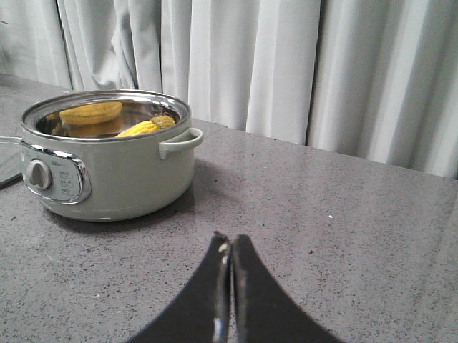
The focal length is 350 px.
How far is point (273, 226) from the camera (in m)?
0.508
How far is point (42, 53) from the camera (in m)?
1.125
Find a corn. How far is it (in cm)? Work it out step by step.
Location: (145, 126)
Edges: (122, 131), (156, 125)
Apparent size = √((156 − 122)² + (131 − 125)²) = 35 px
Actual size ≈ 6.0 cm
Depth = focal length × actual size / apparent size = 350 × 6.0 / 35 = 60.0 cm
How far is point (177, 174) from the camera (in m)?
0.506
